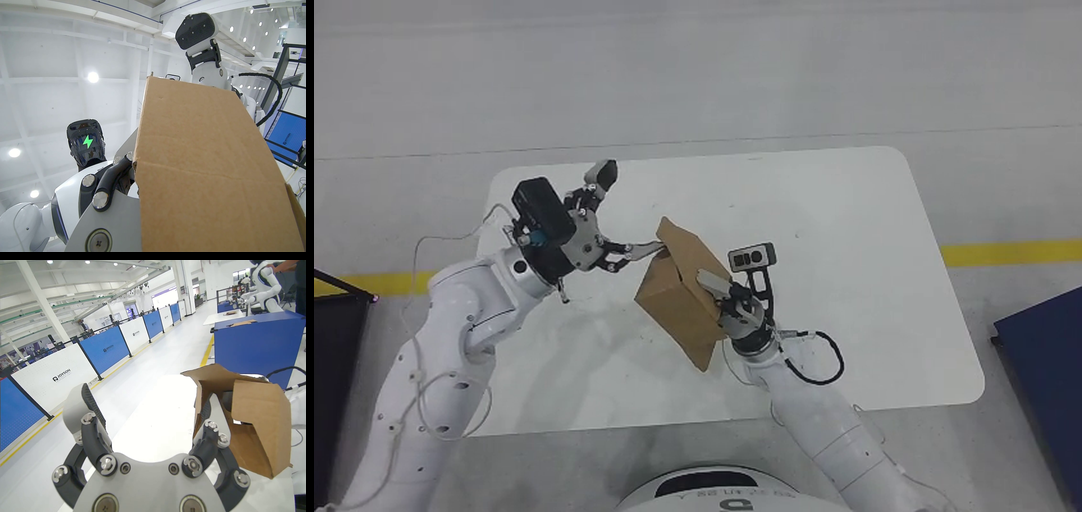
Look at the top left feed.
1. Depth reading at pixel x=72, y=91?
About 10.4 feet
2. Please report the distance between the lens and pixel x=23, y=179.
About 10.5 feet
3. what is distance between pixel x=133, y=80 and pixel x=54, y=41
About 7.1 feet
4. please estimate depth for pixel x=78, y=12
About 8.7 feet
5. What's the camera depth reading for pixel x=54, y=41?
About 9.0 feet
6. What's the range from the camera to pixel x=91, y=124?
About 1.7 feet
7. I want to know how far pixel x=133, y=80 is from the camera.
About 12.0 feet
8. depth from camera for pixel x=67, y=10
About 8.3 feet
